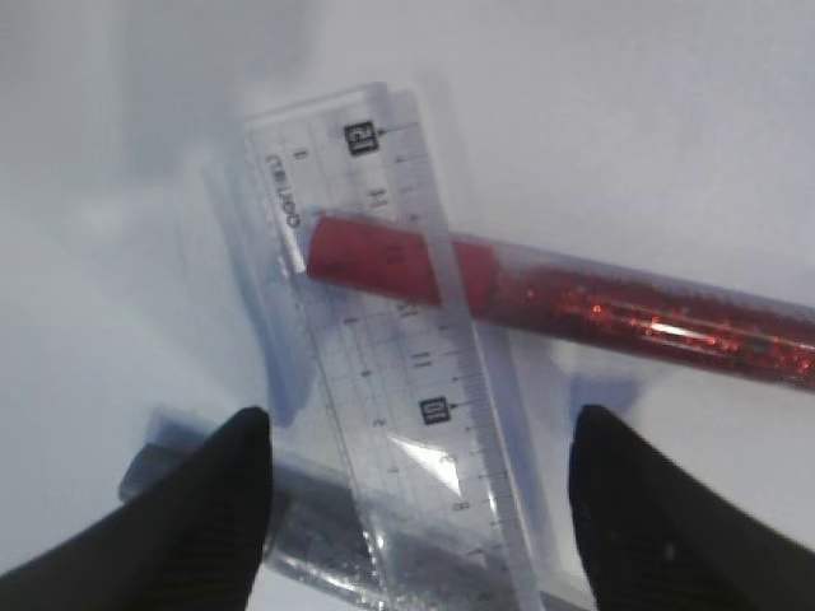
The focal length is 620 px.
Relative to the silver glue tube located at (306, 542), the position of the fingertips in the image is higher.
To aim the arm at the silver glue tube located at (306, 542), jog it 2.3 cm left and 2.3 cm down.
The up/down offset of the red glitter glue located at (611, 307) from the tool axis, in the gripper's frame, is 2.8 cm up.
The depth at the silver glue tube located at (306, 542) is 12.9 cm.
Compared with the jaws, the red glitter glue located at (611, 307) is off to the right.
